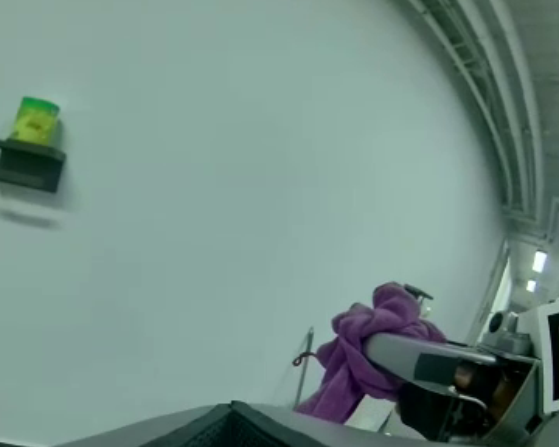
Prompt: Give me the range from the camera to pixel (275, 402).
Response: 925 millimetres

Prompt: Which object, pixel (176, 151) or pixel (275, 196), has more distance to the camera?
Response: Pixel (275, 196)

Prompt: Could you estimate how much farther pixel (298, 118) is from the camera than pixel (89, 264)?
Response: 329 millimetres

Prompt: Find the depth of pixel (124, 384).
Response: 530 millimetres

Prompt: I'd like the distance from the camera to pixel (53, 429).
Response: 366 millimetres

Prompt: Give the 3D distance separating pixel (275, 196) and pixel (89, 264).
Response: 586 millimetres

